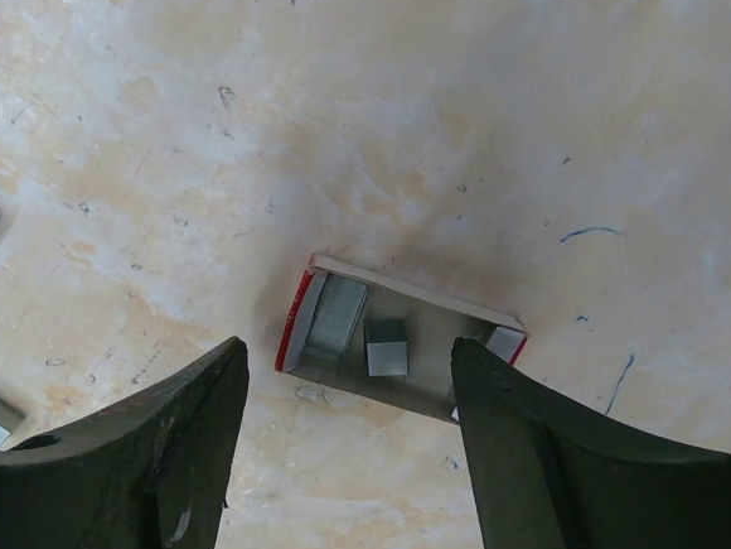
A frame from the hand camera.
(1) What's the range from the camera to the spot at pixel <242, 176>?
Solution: I'd say 0.139 m.
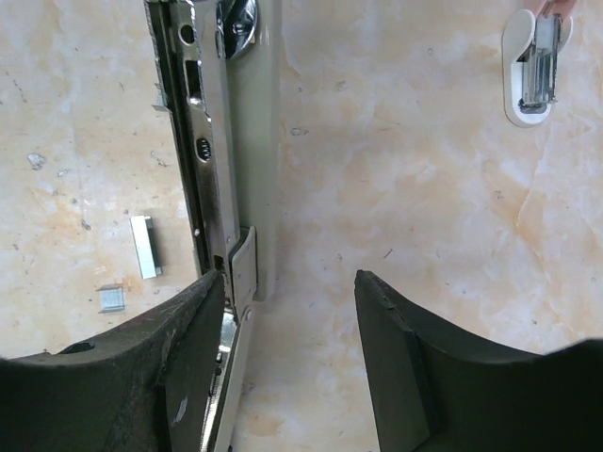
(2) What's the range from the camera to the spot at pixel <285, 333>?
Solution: I'd say 0.218 m.
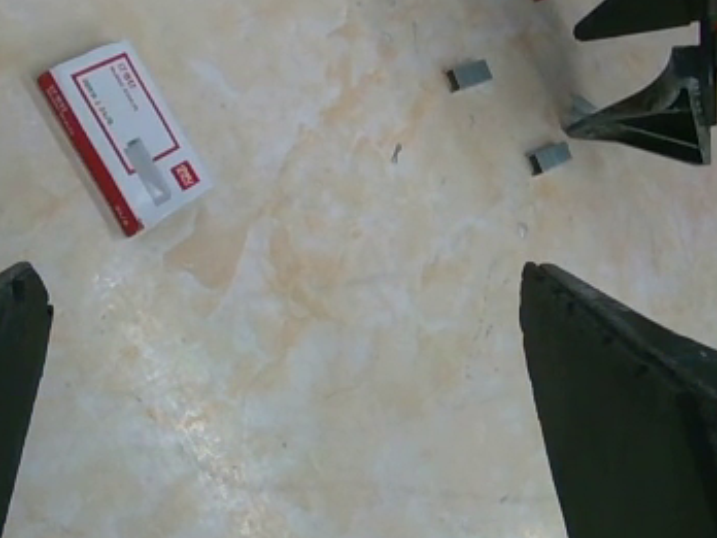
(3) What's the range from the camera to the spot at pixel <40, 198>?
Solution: I'd say 0.278 m.
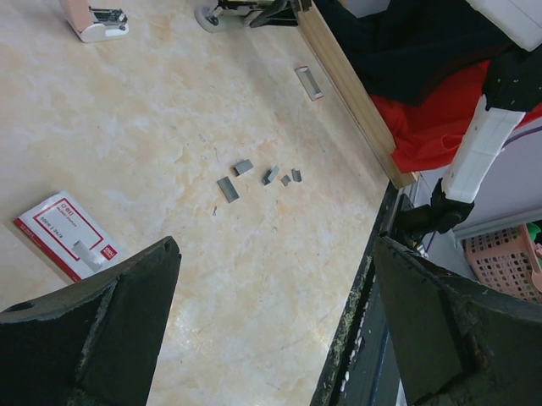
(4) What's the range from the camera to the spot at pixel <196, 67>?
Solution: I'd say 0.427 m.
